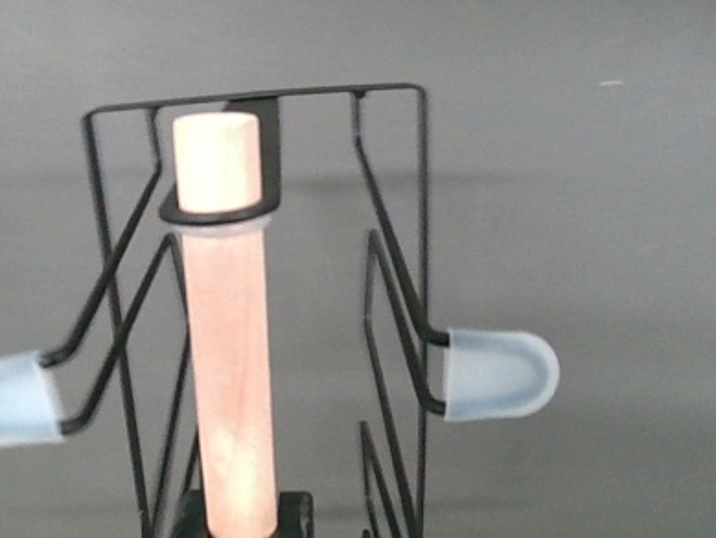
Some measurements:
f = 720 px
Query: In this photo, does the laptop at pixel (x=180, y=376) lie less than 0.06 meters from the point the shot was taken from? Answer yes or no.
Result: I can't spot any laptop.
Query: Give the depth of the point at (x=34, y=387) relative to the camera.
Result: 0.145 meters
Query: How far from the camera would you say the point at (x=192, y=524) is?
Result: 0.140 meters
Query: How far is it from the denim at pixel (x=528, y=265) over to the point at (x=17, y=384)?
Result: I don't see any denim in this image.
